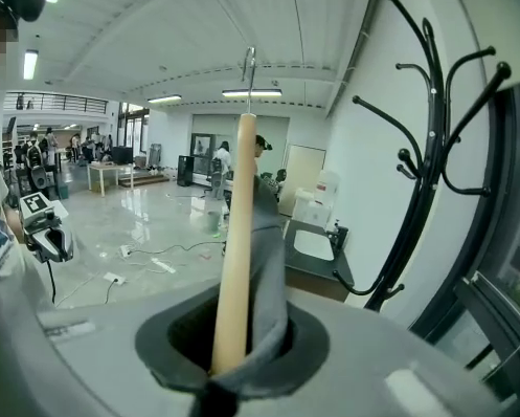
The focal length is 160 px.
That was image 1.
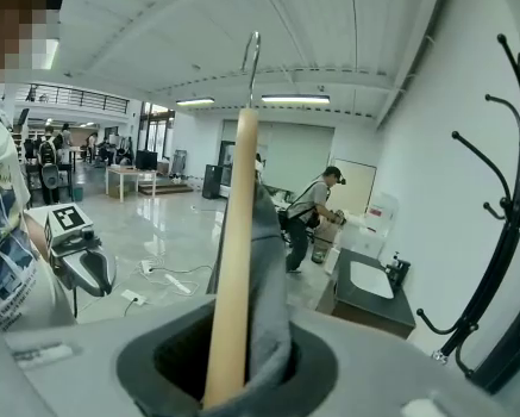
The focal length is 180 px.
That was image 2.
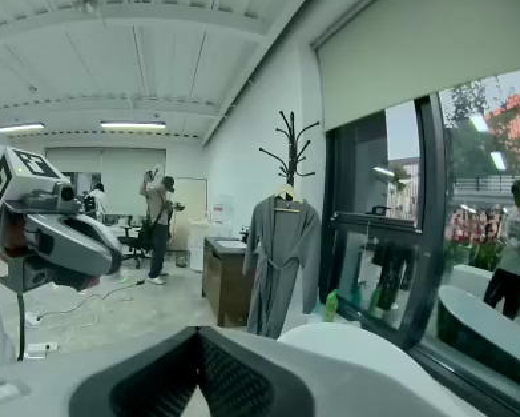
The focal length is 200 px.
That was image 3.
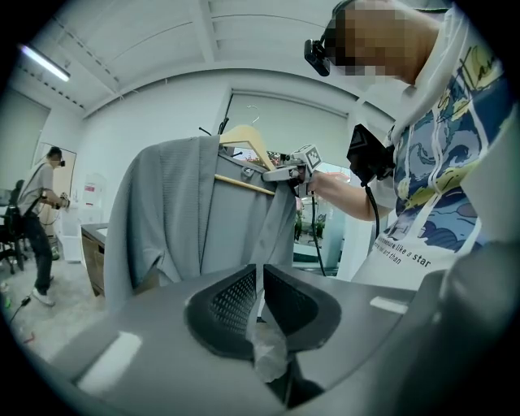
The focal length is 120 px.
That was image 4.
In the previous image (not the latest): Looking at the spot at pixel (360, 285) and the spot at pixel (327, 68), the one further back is the spot at pixel (327, 68).
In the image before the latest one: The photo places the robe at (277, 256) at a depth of 1.20m.
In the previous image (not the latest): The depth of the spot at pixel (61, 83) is 1.75m.
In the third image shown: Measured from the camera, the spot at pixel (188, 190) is 4.64m away.
